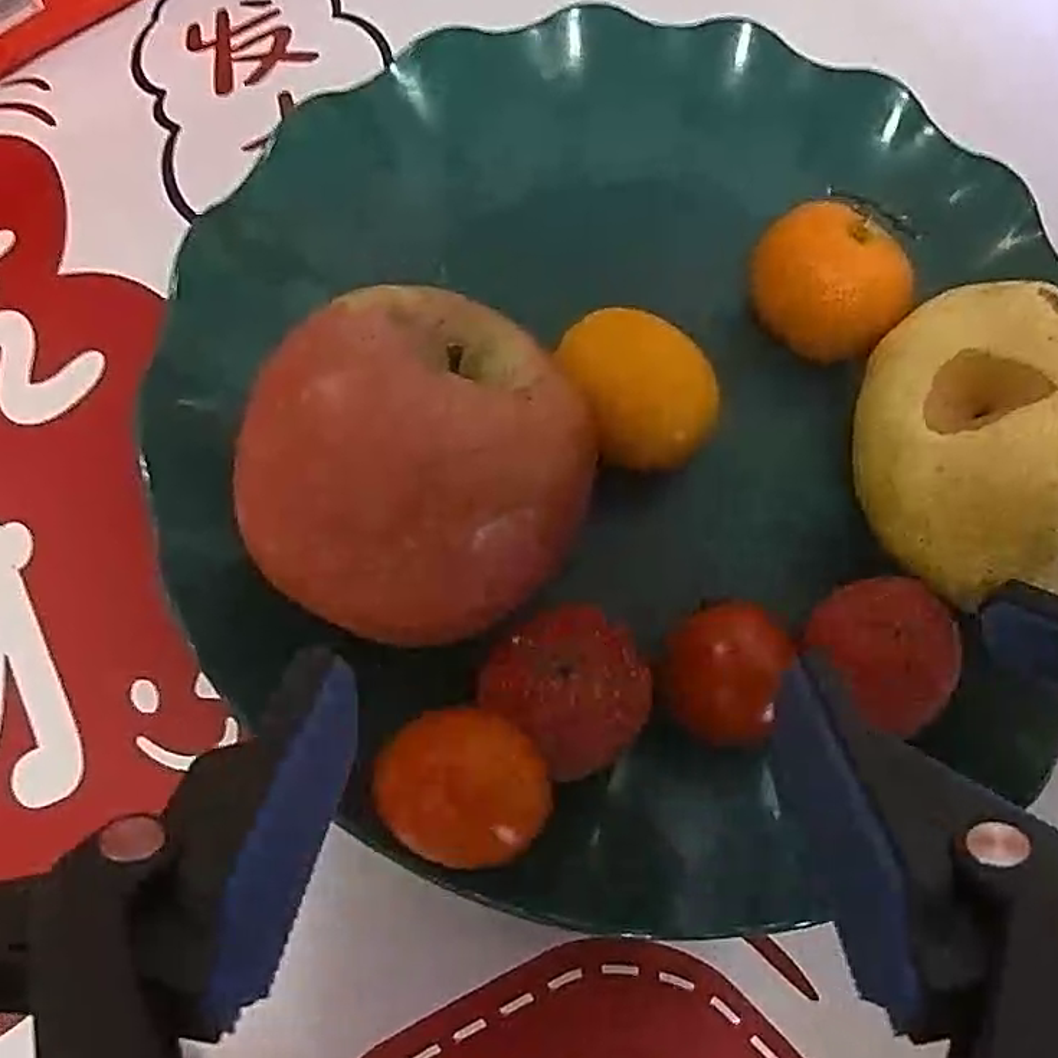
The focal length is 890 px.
**Question:** Which way must the yellow pear at x=1002, y=422 move to reach the red apple at x=418, y=461, left or right?
**Answer:** left

**Question:** To reach the orange fruit at x=834, y=278, which way would the red apple at x=418, y=461 need to slide across the image, right or left?
**Answer:** right

**Question:** To reach the dark green plate at x=577, y=161, does the red apple at x=418, y=461 need to go left or right, judging by the image?
**Answer:** right

**Question:** Moving the dark green plate at x=577, y=161 so it sits at the yellow pear at x=1002, y=422: farther from the camera, or closer to the camera?
**Answer:** closer

**Question:** quick depth q: does the dark green plate at x=577, y=161 need to go farther from the cam or closer to the cam to get to the red apple at x=418, y=461?
**Answer:** closer

**Question:** Based on the photo, is the red apple at x=418, y=461 too wide to grip with fingers that open to 11cm?
**Answer:** No

**Question:** To place the red apple at x=418, y=461 at the dark green plate at x=577, y=161, would a person move it down or up in the picture?
**Answer:** up

**Question:** Down or up: in the picture, where is the dark green plate at x=577, y=161 compared with the yellow pear at x=1002, y=422?
**Answer:** up

